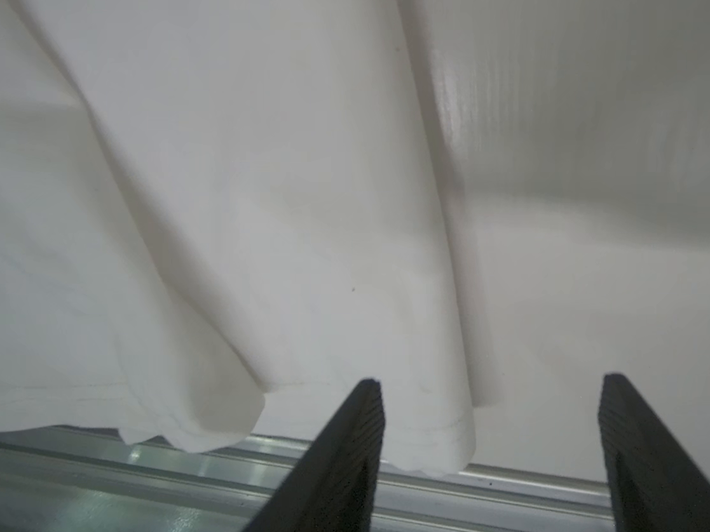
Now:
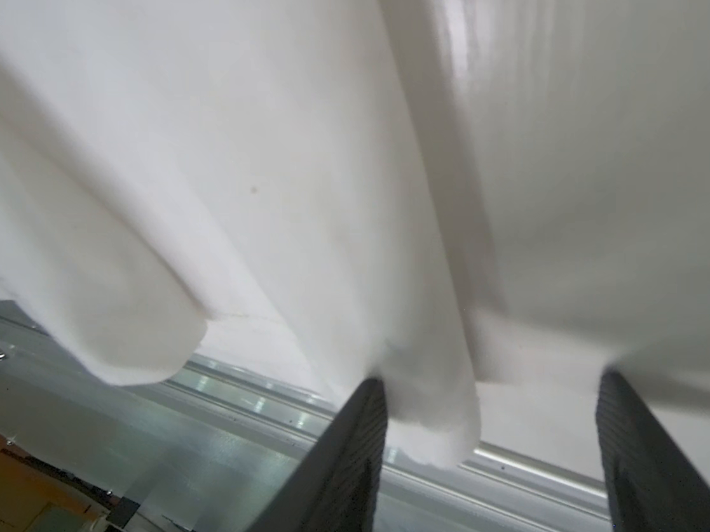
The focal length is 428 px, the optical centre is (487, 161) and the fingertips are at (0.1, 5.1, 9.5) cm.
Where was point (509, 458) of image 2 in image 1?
[498, 474]
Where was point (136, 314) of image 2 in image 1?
[219, 392]
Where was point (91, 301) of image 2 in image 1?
[204, 384]
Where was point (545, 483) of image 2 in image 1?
[533, 491]
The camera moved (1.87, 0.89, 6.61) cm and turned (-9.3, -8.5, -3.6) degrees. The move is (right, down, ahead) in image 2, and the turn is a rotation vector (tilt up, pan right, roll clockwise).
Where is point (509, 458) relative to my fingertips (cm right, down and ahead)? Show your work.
In image 1: (498, 474)
Lens distortion: small, but non-square pixels can throw off triangulation
Depth by eye ≈ 14.0 cm
Right of the camera ≈ 0.7 cm
Down from the camera ≈ 9.1 cm
From the fingertips = (right, down, depth) − fingertips = (0.7, 9.1, 14.0) − (0.1, 5.1, 9.5) = (0.6, 4.0, 4.5) cm
Between the fingers? no
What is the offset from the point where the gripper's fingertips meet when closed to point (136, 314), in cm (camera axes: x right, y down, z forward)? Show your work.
In image 1: (219, 392)
Lens distortion: small
With the camera's turn undone = (219, 392) rotated by (9.3, 8.5, 3.6) degrees = (304, 283)
Parallax in x = 304 − 136 = 168 px
Pixels from centre = 304 − 487 = -183 px
Depth = (focal length × move right − pixels from centre × move ahead) / parallax = (428 × 1.87 − (-183) × 6.61) / 168 = (800.36 − (-1209.63)) / 168 = 2009.99 / 168 = 12.0 cm
Right of the camera ≈ -9.9 cm
Down from the camera ≈ 4.0 cm
From the fingertips = (right, down, depth) − fingertips = (-9.9, 4.0, 12.0) − (0.1, 5.1, 9.5) = (-10.0, -1.1, 2.5) cm
Between the fingers? no
